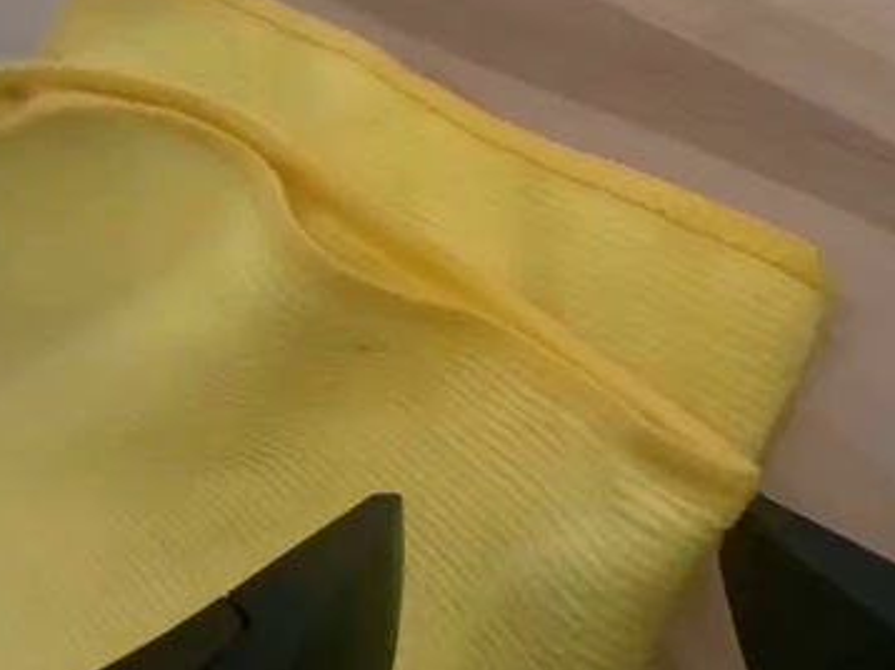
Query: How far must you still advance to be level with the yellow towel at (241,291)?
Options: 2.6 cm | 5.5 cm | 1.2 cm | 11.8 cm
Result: 5.5 cm
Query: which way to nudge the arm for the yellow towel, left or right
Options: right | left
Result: left
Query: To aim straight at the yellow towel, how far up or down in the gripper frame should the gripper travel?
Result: Up: 1.8 cm
